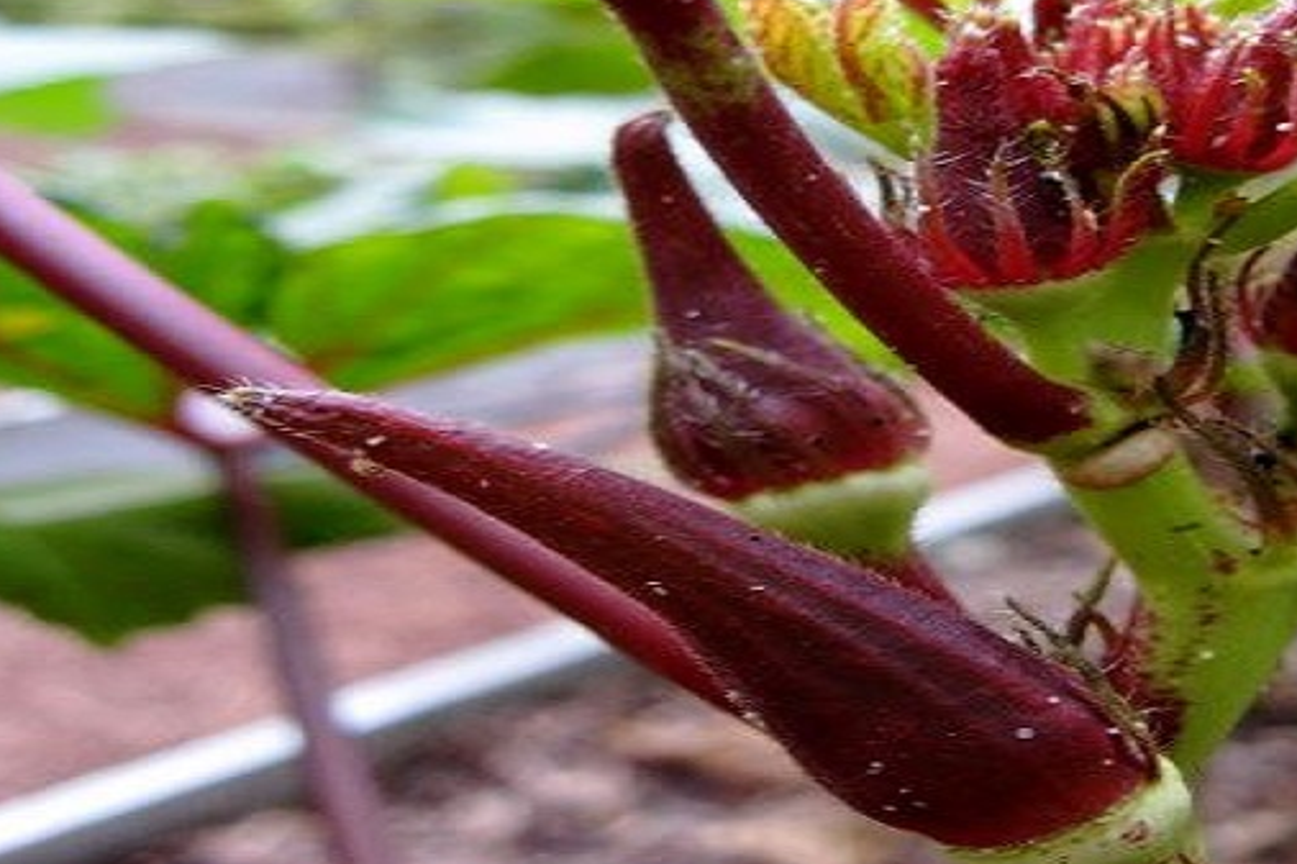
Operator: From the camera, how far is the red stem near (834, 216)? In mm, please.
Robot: About 194 millimeters
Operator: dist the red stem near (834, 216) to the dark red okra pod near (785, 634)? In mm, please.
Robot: About 24 millimeters
